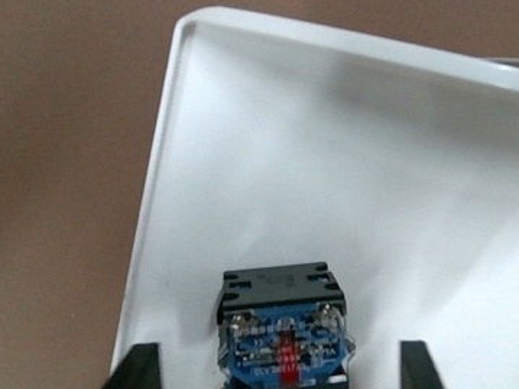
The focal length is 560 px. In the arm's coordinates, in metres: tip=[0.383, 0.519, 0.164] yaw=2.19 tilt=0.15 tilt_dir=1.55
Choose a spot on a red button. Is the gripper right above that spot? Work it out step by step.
Red button: at (284, 352)
Where the gripper would land: (278, 363)
Gap right in the picture ≈ 0.000 m
Gap up in the picture ≈ 0.016 m
Picture right, in the arm's axes = (cos(yaw), sin(yaw)) = (cos(2.19), sin(2.19)) = (-0.580, 0.814)
Picture up, in the arm's axes = (-sin(yaw), cos(yaw)) = (-0.814, -0.580)
Move = gap right · picture right + gap up · picture up = 0.000 · (-0.580, 0.814) + 0.016 · (-0.814, -0.580) = (-0.013, -0.009) m
Target = tip + move = (0.383, 0.519) + (-0.013, -0.009) = (0.370, 0.510) m
Distance to move = √((-0.013)² + (-0.009)²) = 0.016 m
Lined up (within 0.02 m)? 0.016 < 0.02, so yes
